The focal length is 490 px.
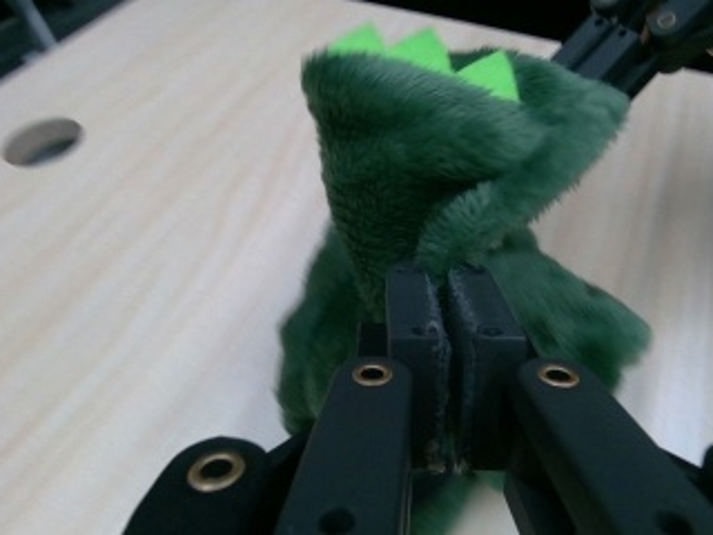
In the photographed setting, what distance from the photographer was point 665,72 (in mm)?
144

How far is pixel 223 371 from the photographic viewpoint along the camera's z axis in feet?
0.743

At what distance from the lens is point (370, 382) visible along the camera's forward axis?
0.071 meters

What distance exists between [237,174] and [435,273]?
0.741 ft

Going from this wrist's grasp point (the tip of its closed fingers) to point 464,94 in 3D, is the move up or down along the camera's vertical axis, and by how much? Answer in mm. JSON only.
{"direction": "up", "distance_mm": 41}

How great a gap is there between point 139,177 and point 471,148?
269 mm

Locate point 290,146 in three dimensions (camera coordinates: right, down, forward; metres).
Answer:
(-0.042, -0.079, 0.317)

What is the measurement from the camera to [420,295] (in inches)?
3.56

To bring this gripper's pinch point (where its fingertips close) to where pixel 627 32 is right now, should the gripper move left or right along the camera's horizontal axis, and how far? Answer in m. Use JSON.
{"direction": "right", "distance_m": 0.064}

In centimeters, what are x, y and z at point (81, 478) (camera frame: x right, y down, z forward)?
(-11.1, 8.6, 20.4)

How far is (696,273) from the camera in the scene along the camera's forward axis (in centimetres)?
23.7

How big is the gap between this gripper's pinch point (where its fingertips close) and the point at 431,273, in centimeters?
1.0

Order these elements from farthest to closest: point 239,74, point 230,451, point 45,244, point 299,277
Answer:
1. point 239,74
2. point 45,244
3. point 299,277
4. point 230,451

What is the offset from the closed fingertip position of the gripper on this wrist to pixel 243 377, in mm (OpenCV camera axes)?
(-69, 43, 112)

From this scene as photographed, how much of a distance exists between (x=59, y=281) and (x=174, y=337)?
7.8 centimetres

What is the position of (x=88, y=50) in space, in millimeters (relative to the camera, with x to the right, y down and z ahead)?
(-215, -175, 403)

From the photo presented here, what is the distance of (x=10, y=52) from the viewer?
5.579 ft

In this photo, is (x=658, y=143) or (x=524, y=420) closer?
(x=524, y=420)

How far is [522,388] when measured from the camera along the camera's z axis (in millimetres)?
68

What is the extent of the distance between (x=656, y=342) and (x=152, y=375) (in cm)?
23.4

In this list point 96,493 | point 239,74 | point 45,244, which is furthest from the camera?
point 239,74

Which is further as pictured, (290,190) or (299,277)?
(290,190)

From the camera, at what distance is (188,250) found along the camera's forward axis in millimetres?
271

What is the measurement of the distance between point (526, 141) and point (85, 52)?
1.391ft

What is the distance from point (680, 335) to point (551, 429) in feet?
0.673

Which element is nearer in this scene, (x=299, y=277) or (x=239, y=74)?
(x=299, y=277)

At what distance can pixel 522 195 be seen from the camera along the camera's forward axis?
94 mm
